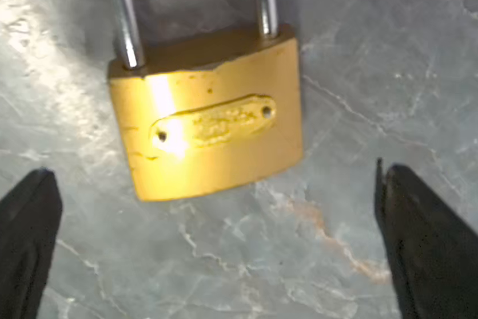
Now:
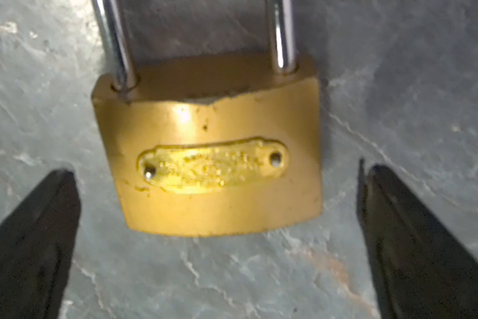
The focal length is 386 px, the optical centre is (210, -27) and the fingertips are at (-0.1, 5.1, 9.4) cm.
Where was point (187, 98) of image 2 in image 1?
[194, 66]
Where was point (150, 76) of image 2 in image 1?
[156, 55]
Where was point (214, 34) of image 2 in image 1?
[207, 15]
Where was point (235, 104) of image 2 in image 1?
[234, 67]
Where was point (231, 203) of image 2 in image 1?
[231, 157]
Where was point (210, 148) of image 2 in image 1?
[214, 109]
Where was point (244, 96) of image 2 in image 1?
[241, 59]
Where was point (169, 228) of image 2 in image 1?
[177, 192]
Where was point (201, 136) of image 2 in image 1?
[207, 99]
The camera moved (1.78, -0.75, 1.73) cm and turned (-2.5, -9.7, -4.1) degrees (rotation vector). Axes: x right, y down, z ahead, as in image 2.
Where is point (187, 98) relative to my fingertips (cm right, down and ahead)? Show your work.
In image 1: (194, 66)
Lens distortion: small
Without the rotation = (194, 66) rotated by (2.5, 9.7, 4.1) degrees = (253, 50)
Disparity in x = 253 − 187 = 66 px
Pixels from centre = 253 − 210 = 43 px
Depth = (focal length × move right − pixels from centre × move ahead) ÷ disparity = (386 × 1.78 − 43 × 1.73) ÷ 66 = (687.08 − 74.39) ÷ 66 = 612.69 ÷ 66 = 9.3 cm
Right of the camera ≈ -0.5 cm
Down from the camera ≈ 2.8 cm
From the fingertips = (right, down, depth) − fingertips = (-0.5, 2.8, 9.3) − (-0.1, 5.1, 9.4) = (-0.4, -2.3, -0.1) cm
Would the fingertips close on that exact spot? no
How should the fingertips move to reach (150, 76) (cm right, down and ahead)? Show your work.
In image 1: (156, 55)
Lens distortion: small
Without the rotation = (156, 55) rotated by (2.5, 9.7, 4.1) degrees = (217, 35)
Disparity in x = 217 − 150 = 67 px
Pixels from centre = 217 − 210 = 7 px
Depth = (focal length × move right − pixels from centre × move ahead) ÷ disparity = (386 × 1.78 − 7 × 1.73) ÷ 67 = (687.08 − 12.11) ÷ 67 = 674.97 ÷ 67 = 10.1 cm
Right of the camera ≈ -1.6 cm
Down from the camera ≈ 2.5 cm
From the fingertips = (right, down, depth) − fingertips = (-1.6, 2.5, 10.1) − (-0.1, 5.1, 9.4) = (-1.5, -2.6, 0.7) cm
Would the fingertips close on that exact spot? no
